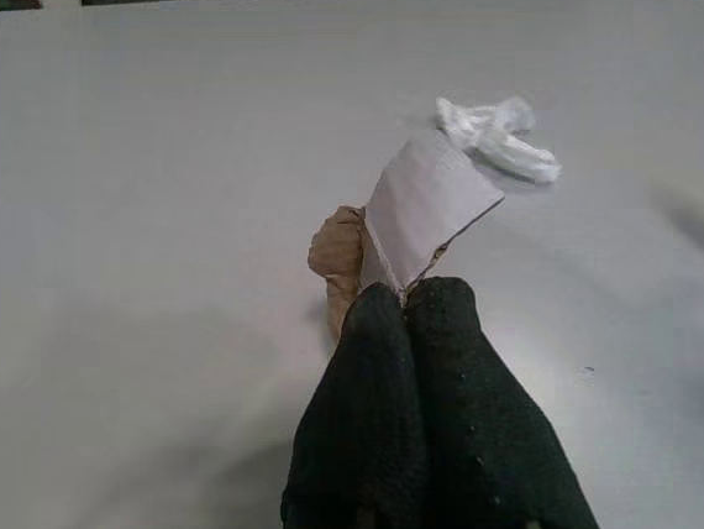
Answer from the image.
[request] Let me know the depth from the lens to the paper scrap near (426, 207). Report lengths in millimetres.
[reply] 106 mm
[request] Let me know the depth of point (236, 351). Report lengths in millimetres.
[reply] 205 mm
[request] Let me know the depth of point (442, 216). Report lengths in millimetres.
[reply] 103 mm
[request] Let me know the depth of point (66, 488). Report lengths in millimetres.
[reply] 159 mm
